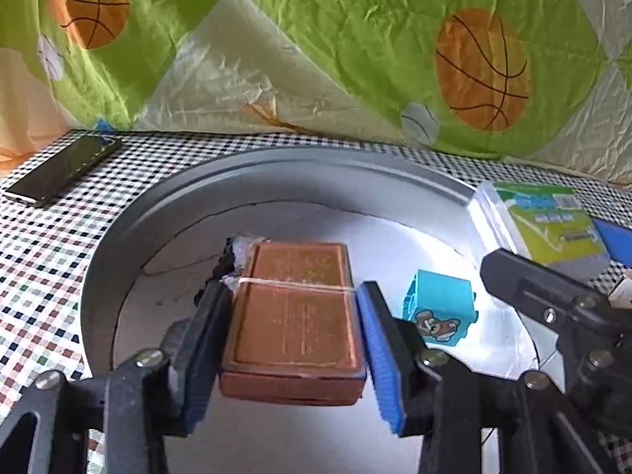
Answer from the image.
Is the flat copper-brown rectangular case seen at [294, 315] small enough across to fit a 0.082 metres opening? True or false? True
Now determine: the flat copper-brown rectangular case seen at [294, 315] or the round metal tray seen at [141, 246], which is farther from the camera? The round metal tray
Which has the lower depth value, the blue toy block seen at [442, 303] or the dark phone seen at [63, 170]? The blue toy block
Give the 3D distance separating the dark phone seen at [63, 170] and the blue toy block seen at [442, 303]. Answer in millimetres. 389 millimetres
